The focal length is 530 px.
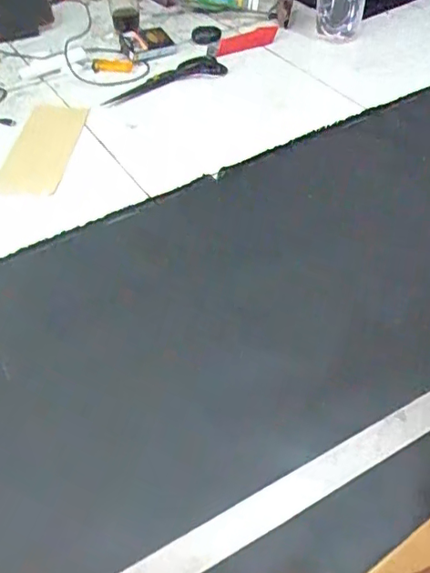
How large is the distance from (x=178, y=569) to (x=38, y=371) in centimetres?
31.0

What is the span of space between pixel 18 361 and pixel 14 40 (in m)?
0.685

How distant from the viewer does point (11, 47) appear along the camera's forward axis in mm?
987

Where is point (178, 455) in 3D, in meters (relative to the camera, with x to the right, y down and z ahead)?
(-0.045, 0.208, 0.661)

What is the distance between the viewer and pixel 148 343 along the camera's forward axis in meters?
0.675

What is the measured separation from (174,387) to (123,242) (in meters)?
0.194

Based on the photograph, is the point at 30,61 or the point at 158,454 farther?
the point at 30,61

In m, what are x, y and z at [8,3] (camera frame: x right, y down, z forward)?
(-0.387, -0.532, 0.979)

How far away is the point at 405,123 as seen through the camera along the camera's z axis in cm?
79.3

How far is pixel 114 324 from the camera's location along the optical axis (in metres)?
0.662

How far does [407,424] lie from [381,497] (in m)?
0.070

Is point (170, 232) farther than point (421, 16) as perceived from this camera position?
No

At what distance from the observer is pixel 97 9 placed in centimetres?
111.2

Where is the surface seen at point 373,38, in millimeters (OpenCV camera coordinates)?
(319, -501, 1048)

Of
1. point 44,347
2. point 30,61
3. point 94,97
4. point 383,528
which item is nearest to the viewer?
point 383,528

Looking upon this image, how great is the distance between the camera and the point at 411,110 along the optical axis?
79.7cm

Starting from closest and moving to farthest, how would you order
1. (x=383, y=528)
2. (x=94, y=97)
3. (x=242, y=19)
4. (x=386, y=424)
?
(x=383, y=528), (x=386, y=424), (x=94, y=97), (x=242, y=19)

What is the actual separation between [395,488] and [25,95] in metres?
0.792

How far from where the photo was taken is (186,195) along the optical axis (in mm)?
693

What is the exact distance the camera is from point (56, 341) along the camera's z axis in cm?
63.9

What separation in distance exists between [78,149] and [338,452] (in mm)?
555

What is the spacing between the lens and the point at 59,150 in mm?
777

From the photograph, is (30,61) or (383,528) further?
(30,61)
